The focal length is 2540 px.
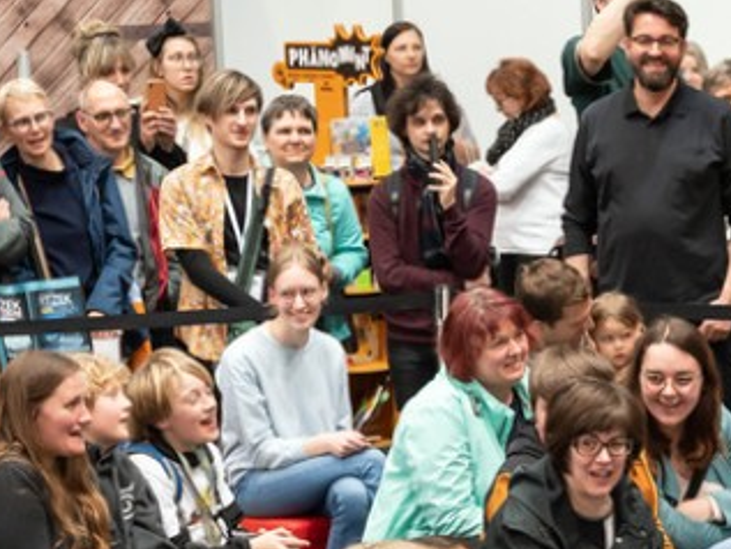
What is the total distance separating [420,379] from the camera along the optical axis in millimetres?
6484

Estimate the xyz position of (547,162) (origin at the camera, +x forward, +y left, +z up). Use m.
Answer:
(6.89, -0.49, 0.30)

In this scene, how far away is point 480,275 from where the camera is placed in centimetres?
679

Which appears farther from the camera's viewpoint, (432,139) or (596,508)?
(432,139)

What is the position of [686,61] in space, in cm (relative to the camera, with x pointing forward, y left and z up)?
(772, -98, 65)

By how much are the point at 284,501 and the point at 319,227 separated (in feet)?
3.74

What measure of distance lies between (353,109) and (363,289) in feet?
3.81

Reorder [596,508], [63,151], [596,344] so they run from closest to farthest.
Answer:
[596,508]
[596,344]
[63,151]

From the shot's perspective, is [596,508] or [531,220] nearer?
[596,508]

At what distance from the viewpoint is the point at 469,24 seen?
9.21 meters

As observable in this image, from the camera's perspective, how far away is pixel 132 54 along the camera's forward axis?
827 cm

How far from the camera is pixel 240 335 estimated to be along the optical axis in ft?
20.9

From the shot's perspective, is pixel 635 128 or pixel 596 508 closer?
pixel 596 508

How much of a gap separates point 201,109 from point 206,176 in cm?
21

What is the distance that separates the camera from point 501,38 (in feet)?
30.3

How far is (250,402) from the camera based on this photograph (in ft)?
19.2

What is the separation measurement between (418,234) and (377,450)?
95 cm

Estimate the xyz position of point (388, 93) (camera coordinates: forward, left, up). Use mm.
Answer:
(7869, -73, 557)

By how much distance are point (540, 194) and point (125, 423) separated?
229 centimetres

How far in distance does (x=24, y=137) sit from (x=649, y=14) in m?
1.62

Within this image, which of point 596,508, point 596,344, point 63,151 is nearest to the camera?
point 596,508

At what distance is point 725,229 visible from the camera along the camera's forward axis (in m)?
6.31

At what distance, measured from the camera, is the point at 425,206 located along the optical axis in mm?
6667
